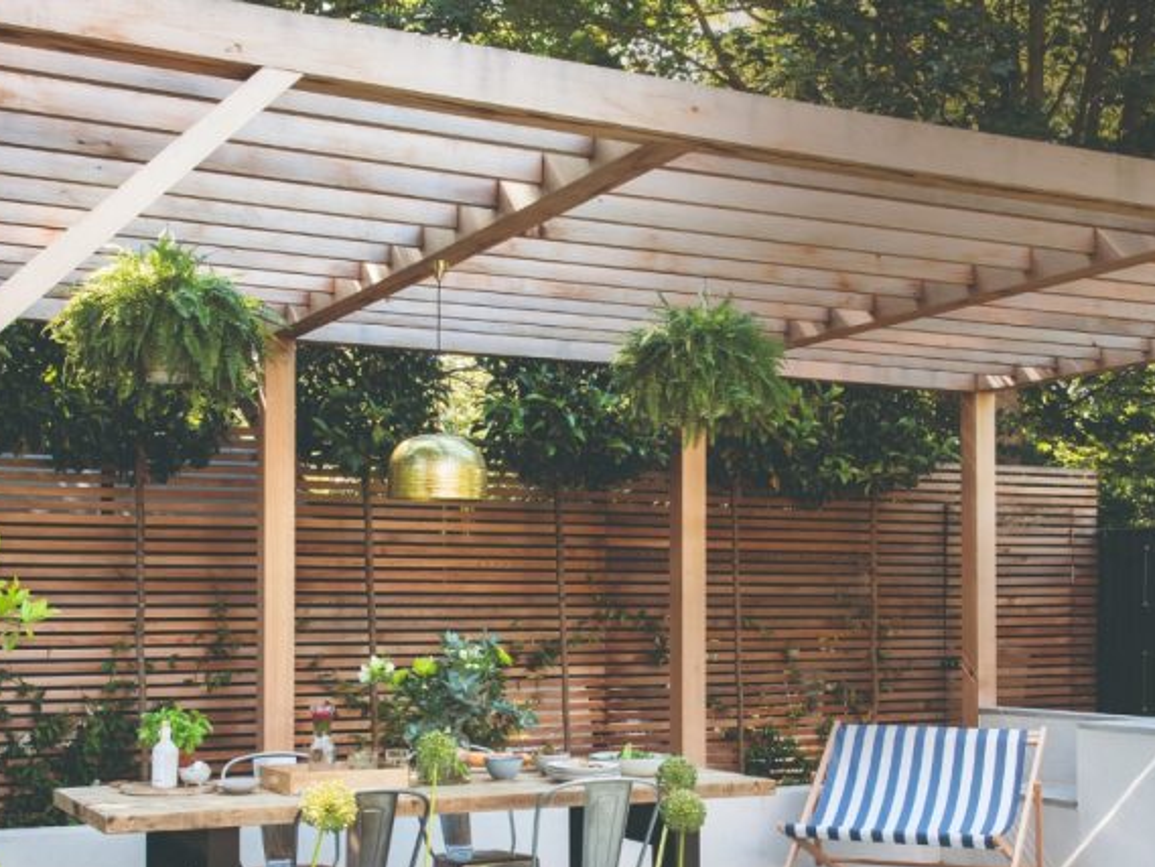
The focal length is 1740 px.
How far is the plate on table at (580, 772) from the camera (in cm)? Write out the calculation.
Opposite edges: (540, 773), (618, 766)
Actual size ≈ 28.0 cm
Size in the image = √((618 - 540)² + (773 - 766)²) = 78 px
Depth = focal length × actual size / size in the image = 1740 × 28.0 / 78 = 624.6 cm
